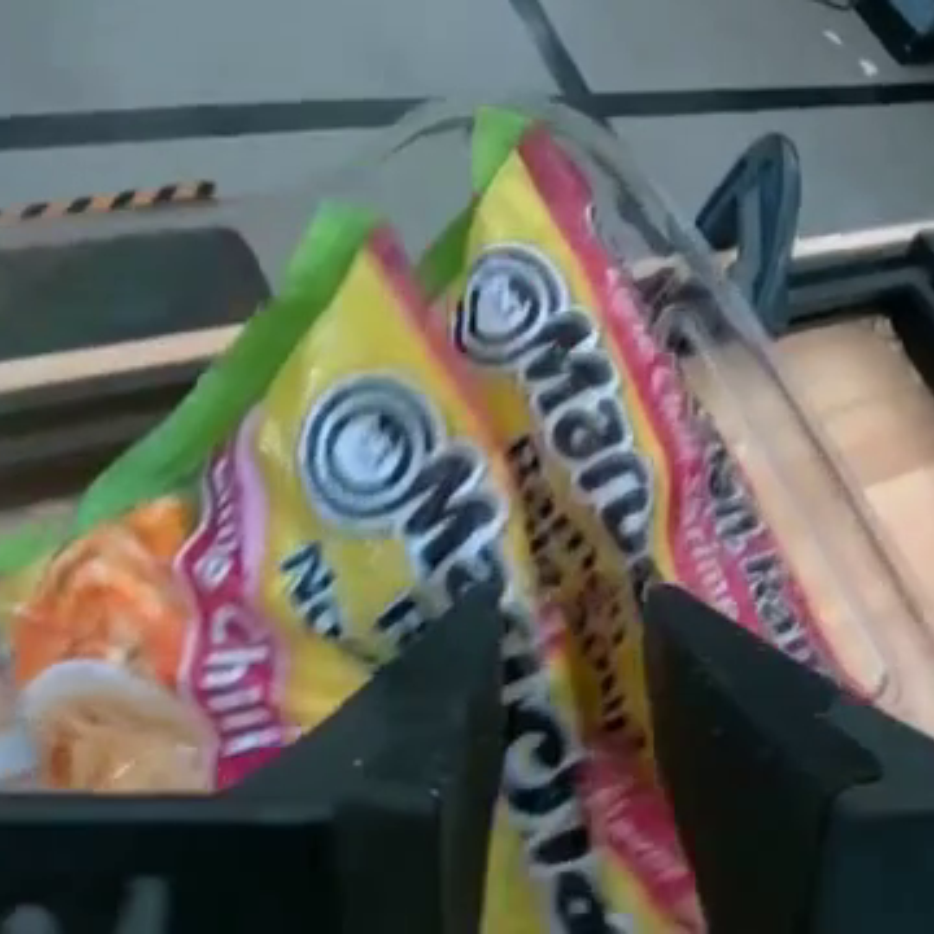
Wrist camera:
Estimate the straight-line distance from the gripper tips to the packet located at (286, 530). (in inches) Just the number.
1.8
